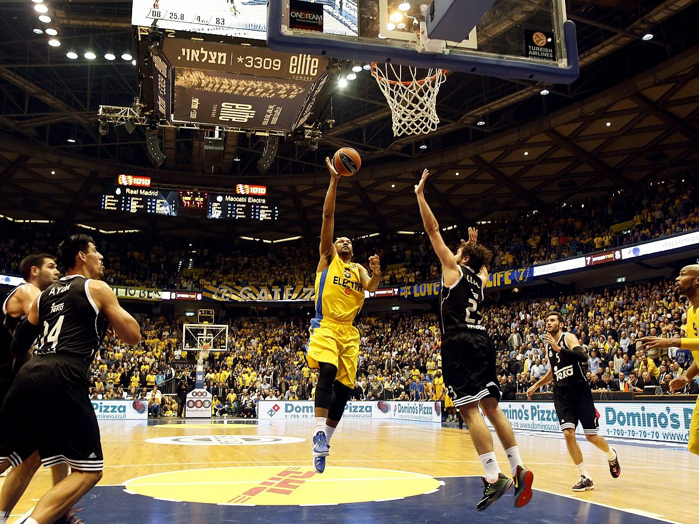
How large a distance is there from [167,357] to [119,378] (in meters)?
4.08

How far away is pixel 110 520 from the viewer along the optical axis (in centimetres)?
486

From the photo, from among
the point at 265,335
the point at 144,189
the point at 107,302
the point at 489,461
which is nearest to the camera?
the point at 107,302

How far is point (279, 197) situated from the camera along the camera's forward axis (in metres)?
33.6

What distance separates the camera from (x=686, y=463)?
9279mm

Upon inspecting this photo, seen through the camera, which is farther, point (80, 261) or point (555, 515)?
point (555, 515)

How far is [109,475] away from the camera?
25.0 feet

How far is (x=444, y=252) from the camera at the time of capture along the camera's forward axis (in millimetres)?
5028

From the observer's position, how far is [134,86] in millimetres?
25575

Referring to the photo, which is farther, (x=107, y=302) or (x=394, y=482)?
(x=394, y=482)

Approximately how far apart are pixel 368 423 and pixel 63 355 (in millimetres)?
19602

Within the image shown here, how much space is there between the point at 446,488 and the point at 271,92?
12.0 m

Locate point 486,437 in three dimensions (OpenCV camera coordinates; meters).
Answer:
(1.08, 1.39, 4.70)

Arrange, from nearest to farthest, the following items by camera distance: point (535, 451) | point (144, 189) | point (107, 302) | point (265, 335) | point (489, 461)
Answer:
point (107, 302) → point (489, 461) → point (535, 451) → point (144, 189) → point (265, 335)

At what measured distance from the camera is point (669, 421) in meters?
13.2

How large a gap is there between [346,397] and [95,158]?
90.6 ft

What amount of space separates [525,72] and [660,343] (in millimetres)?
3832

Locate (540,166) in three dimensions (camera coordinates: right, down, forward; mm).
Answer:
(8928, -4443, 28160)

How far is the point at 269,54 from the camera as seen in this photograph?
14434mm

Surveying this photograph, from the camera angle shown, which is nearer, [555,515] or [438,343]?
[555,515]

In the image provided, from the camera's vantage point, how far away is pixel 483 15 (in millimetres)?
6471

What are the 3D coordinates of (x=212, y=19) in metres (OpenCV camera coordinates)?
(-2.90, -5.11, 12.97)

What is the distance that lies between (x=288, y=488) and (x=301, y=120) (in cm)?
1283
